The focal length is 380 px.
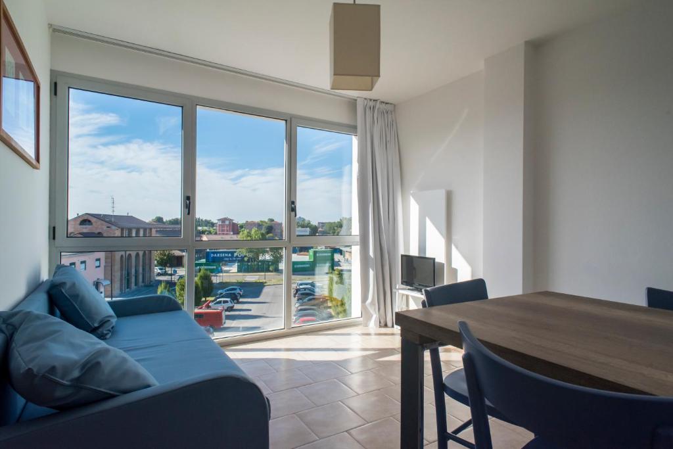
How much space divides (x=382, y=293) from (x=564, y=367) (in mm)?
3575

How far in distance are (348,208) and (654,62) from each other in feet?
9.94

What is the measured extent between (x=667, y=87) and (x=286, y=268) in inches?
136

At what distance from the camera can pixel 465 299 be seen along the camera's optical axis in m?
1.87

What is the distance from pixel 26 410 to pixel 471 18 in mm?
3332

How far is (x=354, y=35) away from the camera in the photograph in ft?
5.92

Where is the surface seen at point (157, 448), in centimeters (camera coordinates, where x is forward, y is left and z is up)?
(119, 56, -70)

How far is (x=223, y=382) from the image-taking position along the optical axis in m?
1.30

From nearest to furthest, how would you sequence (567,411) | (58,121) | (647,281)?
(567,411) < (647,281) < (58,121)

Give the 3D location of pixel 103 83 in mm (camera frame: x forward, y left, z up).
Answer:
(3178, 1954, 1185)

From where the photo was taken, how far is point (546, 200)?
10.3 feet

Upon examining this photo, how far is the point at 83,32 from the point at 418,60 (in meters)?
2.79

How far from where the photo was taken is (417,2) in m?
2.57

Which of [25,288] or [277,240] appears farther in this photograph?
[277,240]

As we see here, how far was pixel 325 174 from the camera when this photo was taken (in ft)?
14.7

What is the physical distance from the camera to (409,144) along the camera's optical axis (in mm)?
4543

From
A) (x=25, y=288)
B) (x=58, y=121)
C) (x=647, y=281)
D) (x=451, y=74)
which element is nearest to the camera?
(x=25, y=288)

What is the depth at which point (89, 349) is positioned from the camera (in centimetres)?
122

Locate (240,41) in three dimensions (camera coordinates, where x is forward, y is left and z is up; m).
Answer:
(3.12, 0.79, 1.51)

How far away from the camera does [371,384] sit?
281cm

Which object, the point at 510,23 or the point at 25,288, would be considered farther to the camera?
the point at 510,23

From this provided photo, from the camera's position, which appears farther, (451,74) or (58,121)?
(451,74)

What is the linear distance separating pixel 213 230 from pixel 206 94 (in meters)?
1.31
